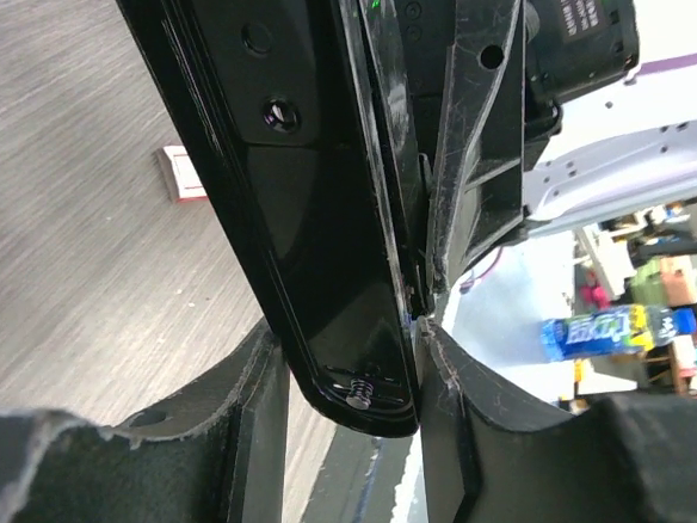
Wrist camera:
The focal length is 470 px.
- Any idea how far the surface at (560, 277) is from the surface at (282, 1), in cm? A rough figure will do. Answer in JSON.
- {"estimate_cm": 118}
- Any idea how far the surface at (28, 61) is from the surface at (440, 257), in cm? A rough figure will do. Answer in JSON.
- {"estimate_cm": 30}
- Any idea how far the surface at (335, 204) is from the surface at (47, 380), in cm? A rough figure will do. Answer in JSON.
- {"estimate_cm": 23}
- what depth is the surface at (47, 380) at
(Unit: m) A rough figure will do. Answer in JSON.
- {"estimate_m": 0.25}
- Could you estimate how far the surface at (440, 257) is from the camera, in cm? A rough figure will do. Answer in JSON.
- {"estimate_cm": 13}
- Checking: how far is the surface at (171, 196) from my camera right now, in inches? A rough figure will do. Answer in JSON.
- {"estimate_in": 14}
